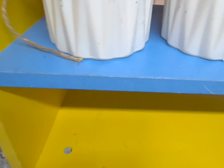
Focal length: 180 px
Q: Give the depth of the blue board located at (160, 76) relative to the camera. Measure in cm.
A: 12.1
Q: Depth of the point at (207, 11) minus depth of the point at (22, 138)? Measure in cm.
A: -7.6
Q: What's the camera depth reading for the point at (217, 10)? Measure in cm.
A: 11.4
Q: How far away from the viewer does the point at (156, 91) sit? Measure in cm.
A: 12.5
